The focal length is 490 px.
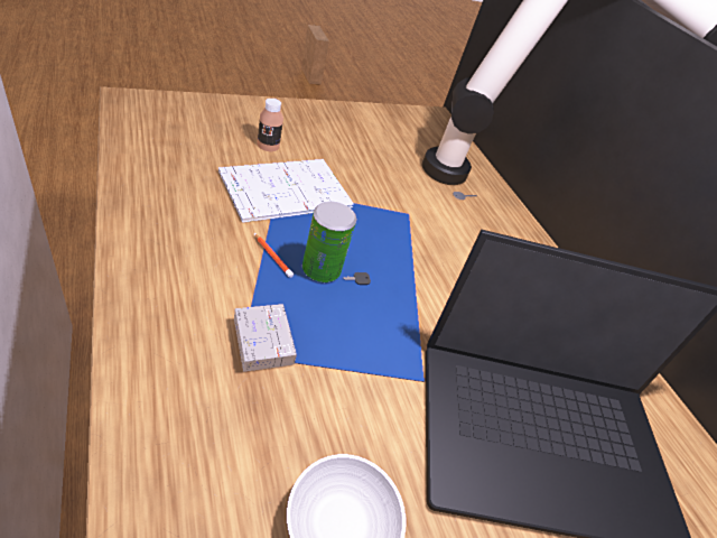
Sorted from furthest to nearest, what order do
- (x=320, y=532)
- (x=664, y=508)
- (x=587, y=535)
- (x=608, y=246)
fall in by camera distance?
(x=608, y=246) > (x=664, y=508) > (x=587, y=535) > (x=320, y=532)

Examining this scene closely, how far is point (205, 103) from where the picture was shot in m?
1.10

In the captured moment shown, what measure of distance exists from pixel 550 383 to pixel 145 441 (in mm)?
569

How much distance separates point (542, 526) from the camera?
0.59 meters

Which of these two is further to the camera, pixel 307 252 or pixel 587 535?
pixel 307 252

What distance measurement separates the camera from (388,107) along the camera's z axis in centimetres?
129.4

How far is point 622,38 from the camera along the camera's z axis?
85.4cm

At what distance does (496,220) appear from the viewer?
1.04 meters

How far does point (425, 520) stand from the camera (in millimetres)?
577

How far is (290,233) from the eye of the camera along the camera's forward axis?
0.86m

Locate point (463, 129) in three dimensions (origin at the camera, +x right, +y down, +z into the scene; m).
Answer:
(0.215, -0.286, 1.008)

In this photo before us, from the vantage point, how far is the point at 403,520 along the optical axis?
0.54 m

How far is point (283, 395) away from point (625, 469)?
0.48 meters

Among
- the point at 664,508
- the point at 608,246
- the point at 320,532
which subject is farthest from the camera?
the point at 608,246

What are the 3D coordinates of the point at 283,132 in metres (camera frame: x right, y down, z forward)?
(-0.165, -0.302, 1.091)

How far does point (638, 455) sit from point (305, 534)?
48.2 cm

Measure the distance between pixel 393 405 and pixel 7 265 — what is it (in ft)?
2.57

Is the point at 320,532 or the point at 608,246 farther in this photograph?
the point at 608,246

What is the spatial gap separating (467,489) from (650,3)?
0.84 metres

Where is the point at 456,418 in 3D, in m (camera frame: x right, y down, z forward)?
(0.133, 0.203, 0.669)

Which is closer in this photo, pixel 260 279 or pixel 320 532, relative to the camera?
pixel 320 532

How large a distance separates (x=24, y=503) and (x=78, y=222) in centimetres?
120.8

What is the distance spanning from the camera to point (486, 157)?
122.1 cm
